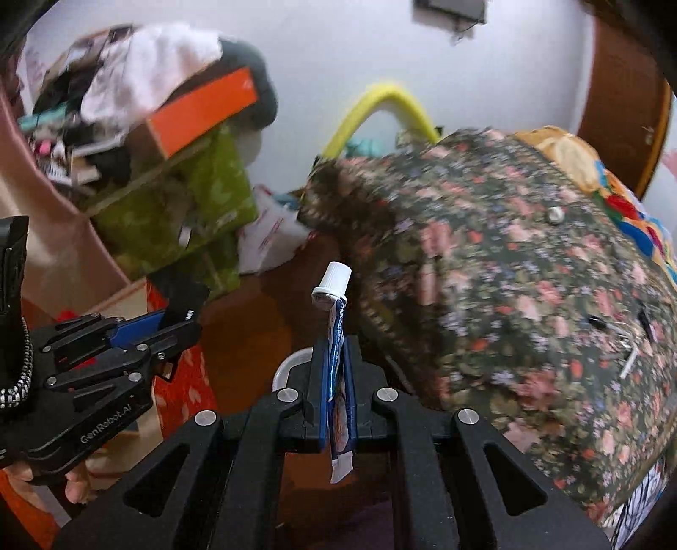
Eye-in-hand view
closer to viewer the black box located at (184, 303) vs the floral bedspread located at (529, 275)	black box
